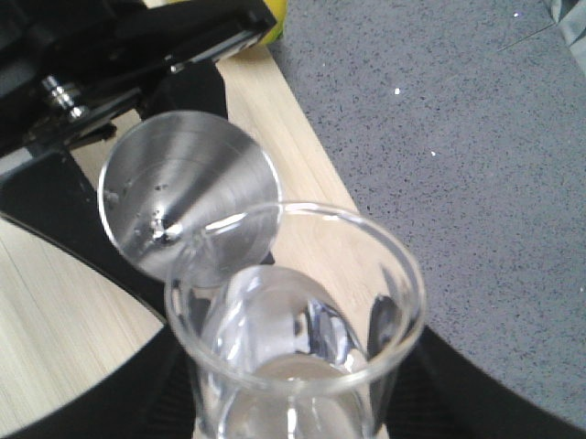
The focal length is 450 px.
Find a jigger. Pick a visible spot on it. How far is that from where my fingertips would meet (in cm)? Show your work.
Where the fingertips would meet: at (299, 331), depth ≈ 11.7 cm
Jigger: at (186, 169), depth ≈ 12.3 cm
Ahead = object depth - fingertip depth = 12.3 - 11.7 = 0.6 cm
Right of the fingertips ≈ -3.1 cm
Down from the fingertips ≈ -4.3 cm
Straight-line distance = √(ahead² + right² + down²) = √(0.6² + (-3.1)² + (-4.3)²) = 5.3 cm
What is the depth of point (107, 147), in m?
0.215
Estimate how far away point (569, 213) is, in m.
0.403
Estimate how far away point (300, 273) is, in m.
0.105
